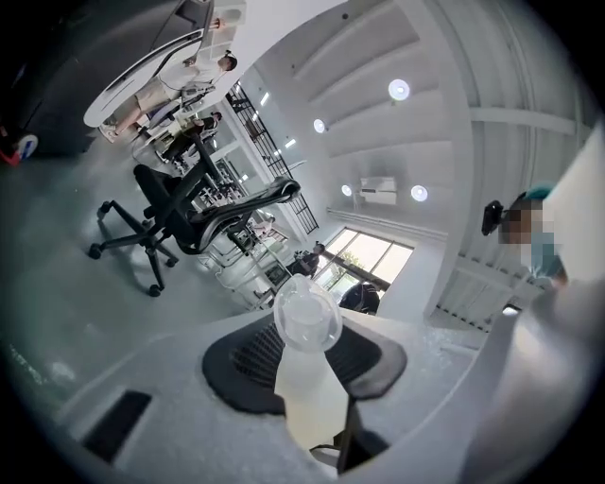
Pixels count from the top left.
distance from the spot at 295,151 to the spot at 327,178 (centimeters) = 212
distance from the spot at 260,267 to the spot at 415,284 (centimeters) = 407
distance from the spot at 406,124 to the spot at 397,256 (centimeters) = 457
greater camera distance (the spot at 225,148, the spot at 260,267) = spot at 225,148
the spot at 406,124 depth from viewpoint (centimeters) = 329
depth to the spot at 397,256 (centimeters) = 455
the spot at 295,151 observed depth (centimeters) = 629
